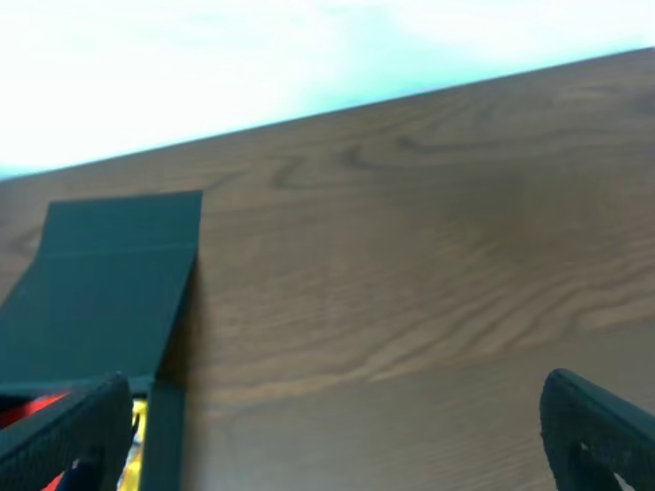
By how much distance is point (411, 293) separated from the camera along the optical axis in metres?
0.487

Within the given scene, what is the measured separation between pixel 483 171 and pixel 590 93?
19.7cm

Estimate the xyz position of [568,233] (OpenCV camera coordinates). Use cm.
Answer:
(27.6, -1.3, 50.3)

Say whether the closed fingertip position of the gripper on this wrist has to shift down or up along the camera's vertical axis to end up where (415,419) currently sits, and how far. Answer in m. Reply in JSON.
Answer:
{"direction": "down", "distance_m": 0.137}

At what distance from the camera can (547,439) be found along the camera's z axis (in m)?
0.091

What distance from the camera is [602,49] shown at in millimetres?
608

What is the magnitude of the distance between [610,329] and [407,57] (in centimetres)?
39.5

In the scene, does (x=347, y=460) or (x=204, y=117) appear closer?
(x=347, y=460)

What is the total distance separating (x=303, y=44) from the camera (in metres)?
0.522

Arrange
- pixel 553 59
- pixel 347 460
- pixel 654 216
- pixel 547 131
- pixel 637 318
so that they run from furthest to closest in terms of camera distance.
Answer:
pixel 553 59 → pixel 547 131 → pixel 654 216 → pixel 637 318 → pixel 347 460

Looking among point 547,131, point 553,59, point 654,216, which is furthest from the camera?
point 553,59

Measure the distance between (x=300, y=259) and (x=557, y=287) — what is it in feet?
0.934

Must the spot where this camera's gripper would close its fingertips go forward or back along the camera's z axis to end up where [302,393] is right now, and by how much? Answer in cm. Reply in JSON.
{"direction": "forward", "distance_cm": 35.8}

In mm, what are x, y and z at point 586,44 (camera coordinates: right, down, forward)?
(354, -275, 596)

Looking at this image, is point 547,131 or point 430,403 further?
point 547,131

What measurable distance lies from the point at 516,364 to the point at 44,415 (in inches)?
17.91

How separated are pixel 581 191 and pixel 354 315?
312 millimetres

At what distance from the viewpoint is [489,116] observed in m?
0.579

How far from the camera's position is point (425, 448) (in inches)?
16.68

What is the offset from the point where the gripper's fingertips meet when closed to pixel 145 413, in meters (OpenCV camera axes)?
(-0.160, 0.114, 0.294)

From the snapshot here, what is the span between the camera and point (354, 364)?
46.1 centimetres

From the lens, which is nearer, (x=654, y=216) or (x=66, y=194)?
(x=654, y=216)

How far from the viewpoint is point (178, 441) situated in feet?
1.419

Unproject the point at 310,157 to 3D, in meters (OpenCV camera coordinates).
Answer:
(-0.022, -0.114, 0.572)

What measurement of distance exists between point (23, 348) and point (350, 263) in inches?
13.30

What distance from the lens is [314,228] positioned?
0.530 m

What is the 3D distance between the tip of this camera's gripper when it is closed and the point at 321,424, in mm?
373
